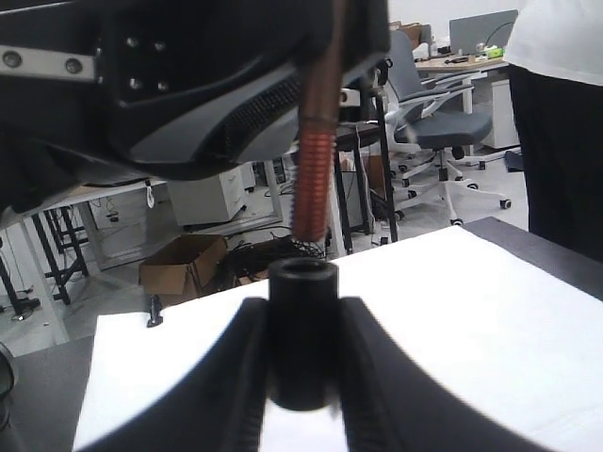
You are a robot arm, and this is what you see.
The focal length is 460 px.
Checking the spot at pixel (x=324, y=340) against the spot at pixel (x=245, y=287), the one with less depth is the spot at pixel (x=324, y=340).
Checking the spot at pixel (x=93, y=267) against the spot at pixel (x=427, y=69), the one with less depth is the spot at pixel (x=93, y=267).
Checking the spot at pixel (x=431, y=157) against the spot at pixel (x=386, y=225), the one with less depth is the spot at pixel (x=386, y=225).
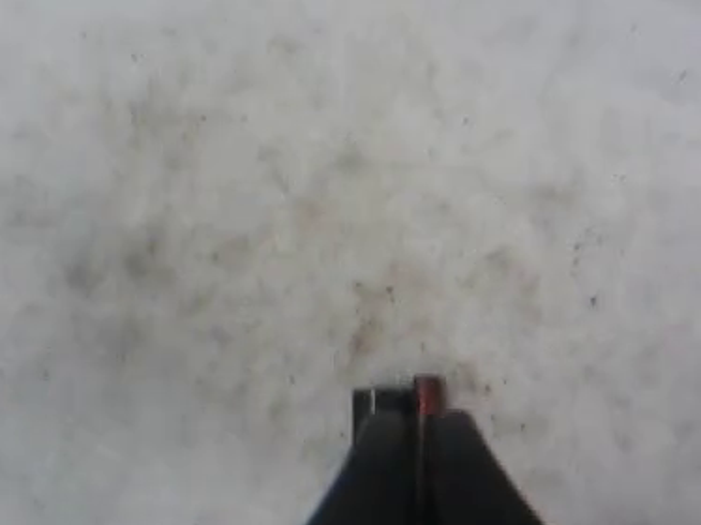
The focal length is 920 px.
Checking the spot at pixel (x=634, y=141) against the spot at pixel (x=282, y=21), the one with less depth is the spot at pixel (x=634, y=141).
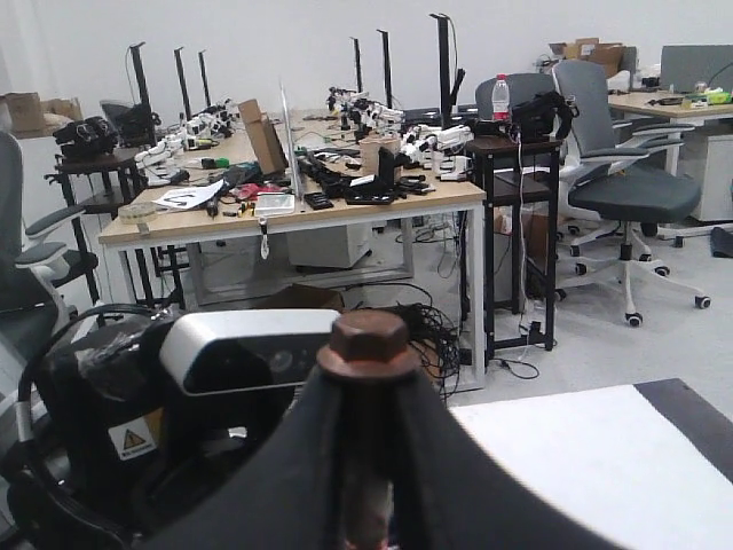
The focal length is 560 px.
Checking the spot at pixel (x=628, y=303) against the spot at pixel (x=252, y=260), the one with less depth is the spot at pixel (x=628, y=303).
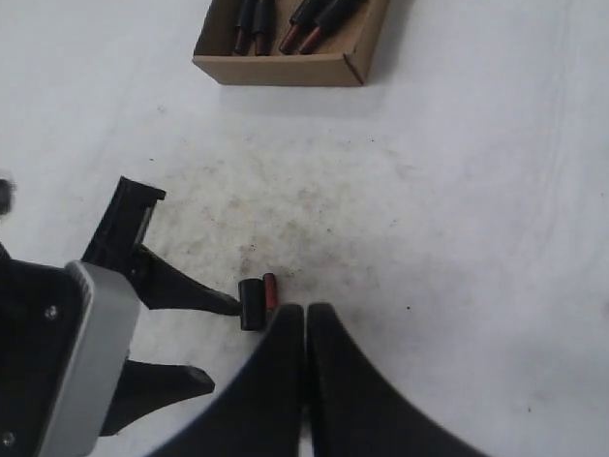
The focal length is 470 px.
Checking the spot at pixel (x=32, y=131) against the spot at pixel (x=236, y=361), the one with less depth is the spot at pixel (x=236, y=361).
